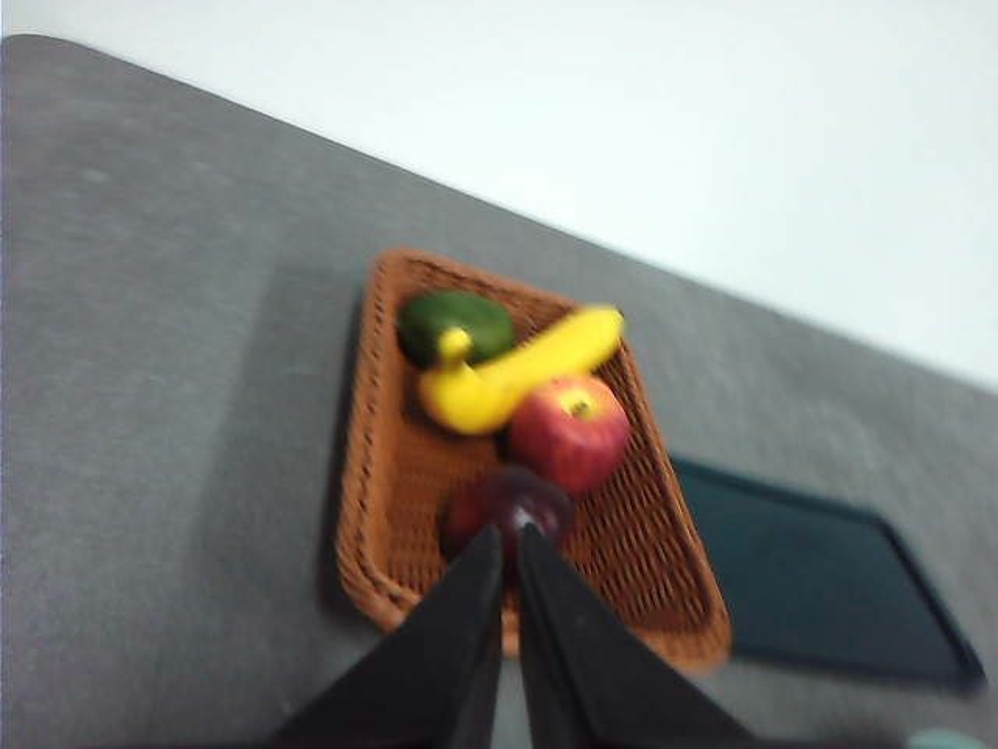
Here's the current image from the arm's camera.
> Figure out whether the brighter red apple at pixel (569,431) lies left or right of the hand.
right
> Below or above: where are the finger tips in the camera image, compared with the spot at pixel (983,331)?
Below.
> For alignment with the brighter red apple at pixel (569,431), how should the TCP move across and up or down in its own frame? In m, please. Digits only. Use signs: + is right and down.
0.032, 0.098
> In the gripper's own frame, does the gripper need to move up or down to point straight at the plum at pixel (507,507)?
down
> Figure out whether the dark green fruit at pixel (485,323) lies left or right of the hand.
left
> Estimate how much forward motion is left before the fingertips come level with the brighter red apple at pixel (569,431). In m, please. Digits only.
0.256
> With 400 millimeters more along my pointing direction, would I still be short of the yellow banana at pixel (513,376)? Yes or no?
No.
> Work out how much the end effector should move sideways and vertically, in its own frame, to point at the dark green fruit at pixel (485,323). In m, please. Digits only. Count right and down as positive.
-0.018, 0.059
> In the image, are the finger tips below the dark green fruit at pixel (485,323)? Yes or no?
Yes.
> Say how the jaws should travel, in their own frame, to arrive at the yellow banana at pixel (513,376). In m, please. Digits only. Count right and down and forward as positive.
0.001, 0.084, 0.308
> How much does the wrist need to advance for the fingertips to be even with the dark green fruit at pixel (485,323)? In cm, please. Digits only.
34.1
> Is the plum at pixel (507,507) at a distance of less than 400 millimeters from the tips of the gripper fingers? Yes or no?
Yes.
